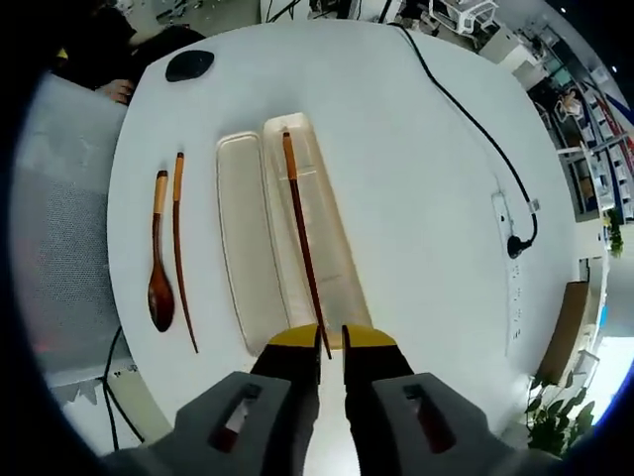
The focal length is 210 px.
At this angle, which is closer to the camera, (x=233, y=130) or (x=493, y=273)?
(x=233, y=130)

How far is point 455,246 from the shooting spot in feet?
0.750

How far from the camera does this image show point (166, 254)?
182mm

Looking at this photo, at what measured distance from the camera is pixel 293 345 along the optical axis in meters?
0.083

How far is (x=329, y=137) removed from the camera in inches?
8.86

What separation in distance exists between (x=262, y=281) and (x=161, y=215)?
142 mm

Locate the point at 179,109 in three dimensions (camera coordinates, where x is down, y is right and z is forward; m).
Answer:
(-0.175, -0.212, 0.206)

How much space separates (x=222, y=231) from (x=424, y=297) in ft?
0.760

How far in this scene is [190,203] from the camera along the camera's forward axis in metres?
0.194

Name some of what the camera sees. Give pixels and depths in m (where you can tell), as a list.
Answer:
- black mouse (188, 63)
- cutlery case (292, 238): 0.200 m
- white table (415, 179): 0.232 m
- wooden spoon (158, 258): 0.176 m

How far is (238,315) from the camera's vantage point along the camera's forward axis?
18.7cm

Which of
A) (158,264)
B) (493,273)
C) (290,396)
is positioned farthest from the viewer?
(493,273)

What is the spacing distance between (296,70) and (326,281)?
0.285 meters

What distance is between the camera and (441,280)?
0.722 feet

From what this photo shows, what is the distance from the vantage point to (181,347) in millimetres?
169

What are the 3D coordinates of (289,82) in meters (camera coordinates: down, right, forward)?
(-0.203, -0.052, 0.231)

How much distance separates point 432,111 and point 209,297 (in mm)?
387
